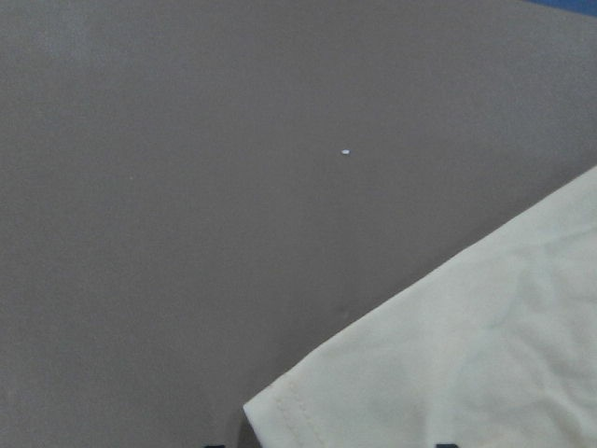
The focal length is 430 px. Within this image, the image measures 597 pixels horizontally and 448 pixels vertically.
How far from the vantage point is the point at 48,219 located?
171 millimetres

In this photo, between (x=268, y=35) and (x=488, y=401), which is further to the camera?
(x=268, y=35)

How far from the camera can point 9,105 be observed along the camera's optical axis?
0.179m

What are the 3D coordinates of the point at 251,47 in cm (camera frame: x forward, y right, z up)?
(18.8, -2.1, 7.8)

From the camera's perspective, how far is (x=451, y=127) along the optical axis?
0.185m

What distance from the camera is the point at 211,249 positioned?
0.171 meters

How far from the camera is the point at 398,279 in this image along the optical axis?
0.171m

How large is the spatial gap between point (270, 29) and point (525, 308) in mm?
156

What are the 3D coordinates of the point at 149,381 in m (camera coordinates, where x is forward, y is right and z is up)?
(0.161, -0.055, -0.057)

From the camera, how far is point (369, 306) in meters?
0.169

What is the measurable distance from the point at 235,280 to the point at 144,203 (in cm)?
4.8

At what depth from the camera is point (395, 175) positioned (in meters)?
0.180

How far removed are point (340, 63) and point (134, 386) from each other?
15.4cm

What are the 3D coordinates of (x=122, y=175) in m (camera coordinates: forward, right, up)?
(0.175, -0.071, 0.020)

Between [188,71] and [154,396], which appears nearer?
[154,396]

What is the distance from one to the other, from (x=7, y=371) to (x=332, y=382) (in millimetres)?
120

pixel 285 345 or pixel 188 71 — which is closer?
pixel 285 345

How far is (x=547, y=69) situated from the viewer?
0.192 m

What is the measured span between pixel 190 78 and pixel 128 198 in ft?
0.187

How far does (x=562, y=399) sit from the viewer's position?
0.530 feet

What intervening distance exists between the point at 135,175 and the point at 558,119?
18.0 centimetres
